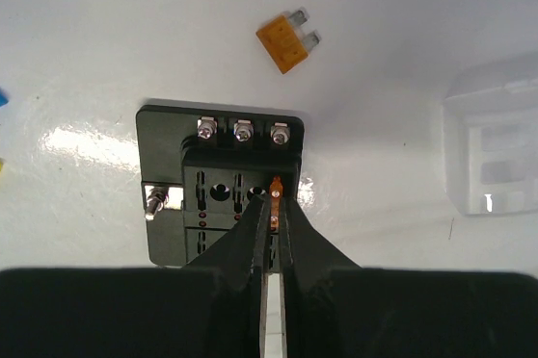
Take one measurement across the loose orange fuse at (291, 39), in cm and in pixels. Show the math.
Real span ≈ 1.9 cm
Edge pixels: (276, 17), (304, 59)
Span in the image = sqrt((304 - 276)^2 + (59 - 17)^2) = 50 px
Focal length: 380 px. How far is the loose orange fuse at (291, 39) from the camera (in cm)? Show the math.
Depth = focal length * real span / span in the image = 380 * 1.9 / 50 = 14.4 cm
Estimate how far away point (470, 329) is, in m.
0.03
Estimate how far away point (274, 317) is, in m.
0.11
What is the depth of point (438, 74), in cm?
14.9
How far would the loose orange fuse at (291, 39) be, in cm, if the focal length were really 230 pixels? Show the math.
Depth = focal length * real span / span in the image = 230 * 1.9 / 50 = 8.7 cm
